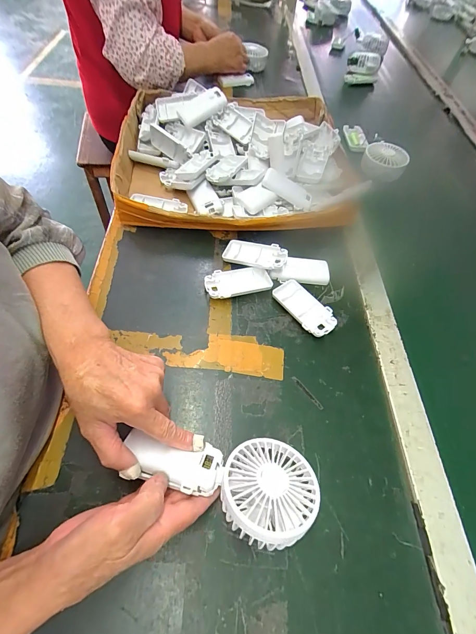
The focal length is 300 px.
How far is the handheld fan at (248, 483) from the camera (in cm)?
28.1
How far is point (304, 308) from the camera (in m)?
0.429
